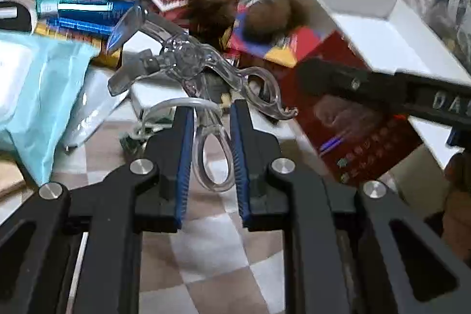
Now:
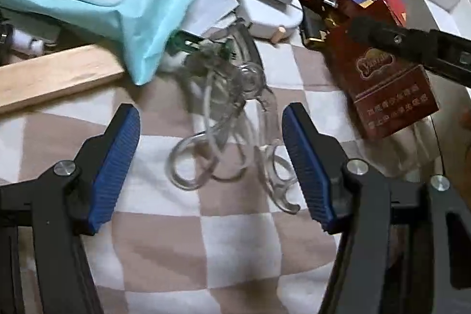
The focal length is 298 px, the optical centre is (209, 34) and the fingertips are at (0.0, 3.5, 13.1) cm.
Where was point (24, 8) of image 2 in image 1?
out of view
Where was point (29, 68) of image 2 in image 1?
out of view
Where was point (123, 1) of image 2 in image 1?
[11, 118]
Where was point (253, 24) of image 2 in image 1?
[144, 110]
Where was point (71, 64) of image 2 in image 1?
out of view
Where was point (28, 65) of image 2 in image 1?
out of view
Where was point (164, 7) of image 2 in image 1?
[52, 113]
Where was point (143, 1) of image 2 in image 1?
[29, 114]
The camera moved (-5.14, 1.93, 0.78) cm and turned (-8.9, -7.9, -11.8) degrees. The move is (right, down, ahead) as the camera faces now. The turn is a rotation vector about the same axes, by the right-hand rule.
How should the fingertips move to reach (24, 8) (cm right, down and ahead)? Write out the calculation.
Match in image 1: out of view, so can't triangulate
Depth by eye ≈ 12.0 cm
Right of the camera ≈ -8.7 cm
Down from the camera ≈ -1.2 cm
From the fingertips = (right, down, depth) - fingertips = (-8.7, -1.2, 12.0) - (0.0, 3.5, 13.1) = (-8.7, -4.7, -1.1) cm
Between the fingers? no
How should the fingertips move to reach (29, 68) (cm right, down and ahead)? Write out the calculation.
Match in image 1: out of view, so can't triangulate
Depth by eye ≈ 11.3 cm
Right of the camera ≈ -7.9 cm
Down from the camera ≈ 1.5 cm
From the fingertips = (right, down, depth) - fingertips = (-7.9, 1.5, 11.3) - (0.0, 3.5, 13.1) = (-7.9, -2.0, -1.8) cm
Between the fingers? no
